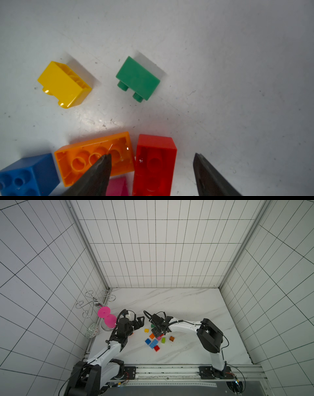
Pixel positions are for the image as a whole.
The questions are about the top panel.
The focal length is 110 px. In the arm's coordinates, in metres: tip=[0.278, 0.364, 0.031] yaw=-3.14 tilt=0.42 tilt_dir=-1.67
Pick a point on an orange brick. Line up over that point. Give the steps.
Orange brick: pixel (79, 159)
Spot straight below the gripper: (153, 160)
Offset right in the picture: about -0.067 m
Offset up in the picture: about -0.002 m
Picture right, in the arm's axes = (cos(yaw), sin(yaw)) = (cos(-3.14), sin(-3.14)) = (-1.000, -0.002)
Picture up, in the arm's axes = (-sin(yaw), cos(yaw)) = (0.002, -1.000)
Move = offset right * picture right + offset up * picture up = -0.067 * (-1.000, -0.002) + (-0.002) * (0.002, -1.000) = (0.067, 0.002) m
Goal = tip + move = (0.278, 0.364) + (0.067, 0.002) = (0.345, 0.366) m
Length of the move = sqrt(0.067^2 + 0.002^2) = 0.067 m
Lined up before moving (within 0.02 m)? 0.067 >= 0.02, so no
